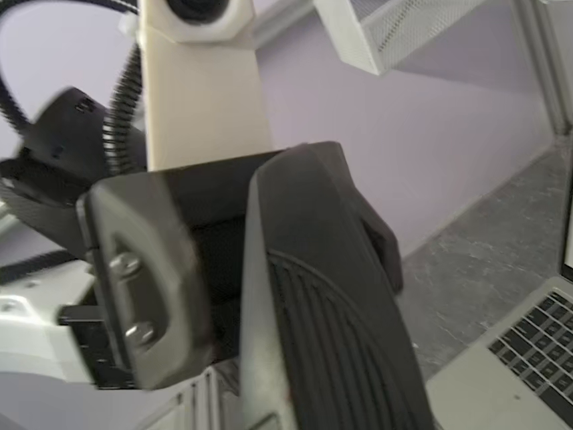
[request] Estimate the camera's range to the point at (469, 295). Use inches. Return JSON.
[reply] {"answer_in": 21.9}
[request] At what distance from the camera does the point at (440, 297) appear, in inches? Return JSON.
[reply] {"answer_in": 23.0}
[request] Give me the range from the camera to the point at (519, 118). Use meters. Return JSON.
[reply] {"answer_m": 0.723}
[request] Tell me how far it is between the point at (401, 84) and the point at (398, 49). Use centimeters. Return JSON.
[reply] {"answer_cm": 17.3}
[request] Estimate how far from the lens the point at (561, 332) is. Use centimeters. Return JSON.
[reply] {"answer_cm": 43.2}
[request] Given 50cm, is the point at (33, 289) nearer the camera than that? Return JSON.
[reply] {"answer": true}
